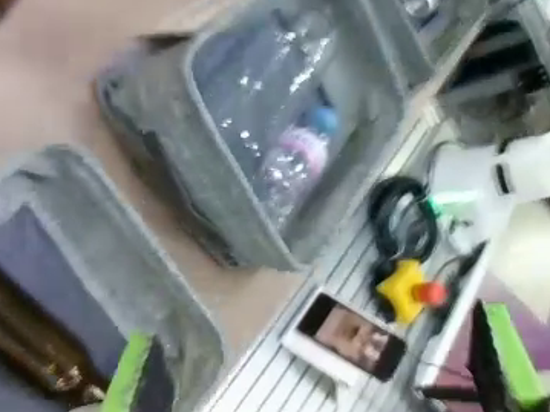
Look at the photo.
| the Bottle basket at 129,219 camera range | 0.387 metres. |
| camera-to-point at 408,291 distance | 0.841 metres. |
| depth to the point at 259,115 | 0.511 metres. |
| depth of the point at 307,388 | 0.754 metres. |
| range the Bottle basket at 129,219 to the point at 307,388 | 0.467 metres. |
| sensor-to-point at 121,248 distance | 0.417 metres. |
